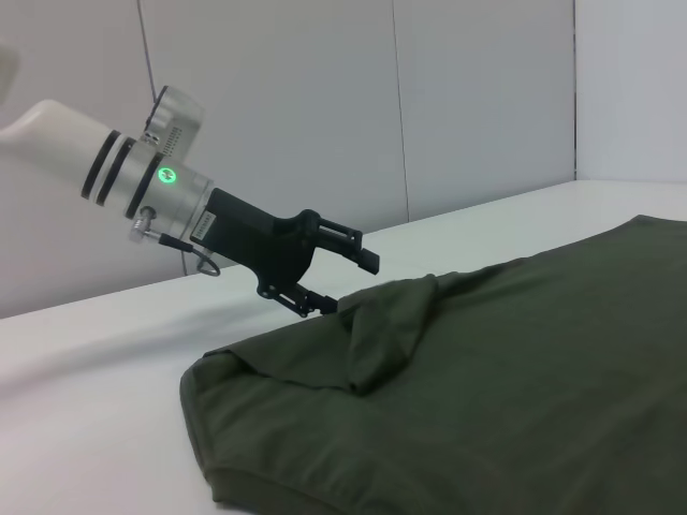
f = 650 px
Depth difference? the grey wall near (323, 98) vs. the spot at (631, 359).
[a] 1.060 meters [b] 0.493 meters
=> b
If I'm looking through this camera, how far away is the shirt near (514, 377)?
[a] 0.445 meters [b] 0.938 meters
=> a
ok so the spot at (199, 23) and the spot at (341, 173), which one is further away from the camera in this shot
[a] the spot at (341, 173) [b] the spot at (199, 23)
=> a
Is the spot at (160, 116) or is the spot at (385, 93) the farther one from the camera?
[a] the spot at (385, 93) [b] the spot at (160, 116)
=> a
